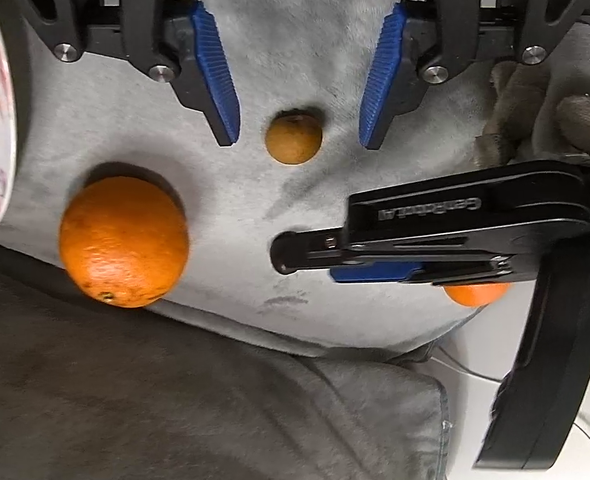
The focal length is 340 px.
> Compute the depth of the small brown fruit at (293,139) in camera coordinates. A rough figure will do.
Roughly 151 millimetres.
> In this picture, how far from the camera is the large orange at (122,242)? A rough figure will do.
Roughly 137 millimetres.
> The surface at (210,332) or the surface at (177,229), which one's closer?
The surface at (177,229).
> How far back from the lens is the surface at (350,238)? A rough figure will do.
Roughly 109 millimetres.
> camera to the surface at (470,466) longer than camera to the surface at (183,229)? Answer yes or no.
Yes.
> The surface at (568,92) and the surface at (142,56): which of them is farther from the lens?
The surface at (568,92).
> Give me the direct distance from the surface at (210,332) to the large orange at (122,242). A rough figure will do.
Roughly 159 millimetres.
